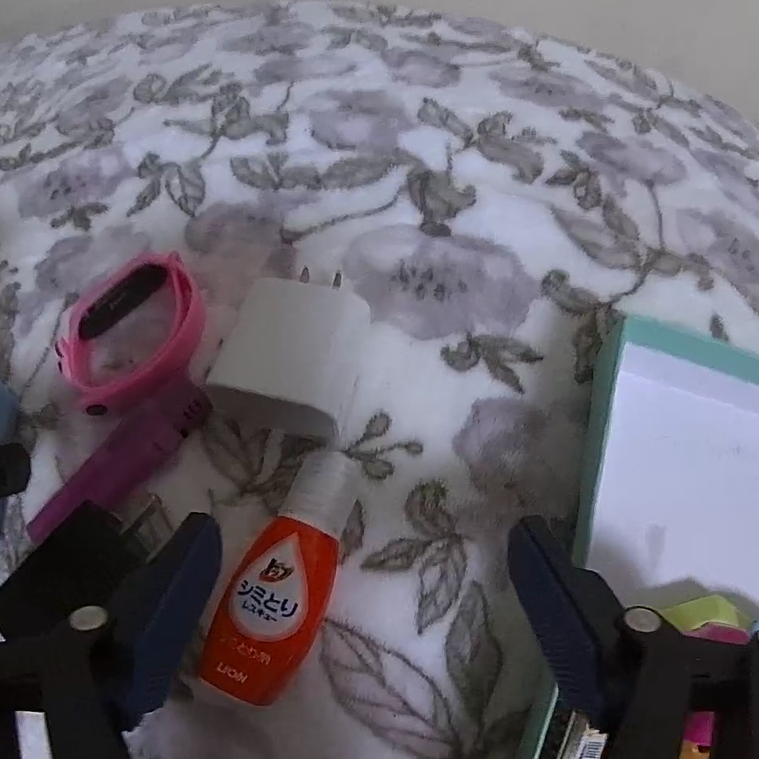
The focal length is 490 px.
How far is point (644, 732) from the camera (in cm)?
4.6
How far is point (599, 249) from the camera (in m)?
0.19
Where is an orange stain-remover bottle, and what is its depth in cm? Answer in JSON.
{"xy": [264, 628], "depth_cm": 11.4}
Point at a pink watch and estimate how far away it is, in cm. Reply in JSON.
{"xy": [117, 296], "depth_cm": 17.3}
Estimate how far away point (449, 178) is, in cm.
21.0
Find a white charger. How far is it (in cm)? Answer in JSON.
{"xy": [286, 368], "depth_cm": 14.1}
